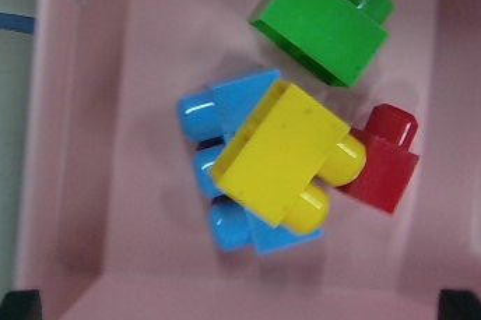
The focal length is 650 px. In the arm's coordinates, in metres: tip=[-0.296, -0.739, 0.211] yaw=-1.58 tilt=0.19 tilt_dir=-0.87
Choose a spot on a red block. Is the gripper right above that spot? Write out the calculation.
Red block: at (388, 134)
Going straight down, the gripper lands at: (165, 170)
Gap right in the picture ≈ 0.123 m
Gap up in the picture ≈ 0.019 m
Picture right, in the arm's axes = (cos(yaw), sin(yaw)) = (cos(-1.58), sin(-1.58)) = (-0.009, -1.000)
Picture up, in the arm's axes = (-sin(yaw), cos(yaw)) = (1.000, -0.009)
Move = gap right × picture right + gap up × picture up = 0.123 × (-0.009, -1.000) + 0.019 × (1.000, -0.009) = (0.018, -0.123) m
Target = tip + move = (-0.296, -0.739) + (0.018, -0.123) = (-0.278, -0.862) m
Distance to move = √(0.018² + (-0.123)²) = 0.124 m
Lined up (within 0.02 m)? 0.124 ≥ 0.02, so no
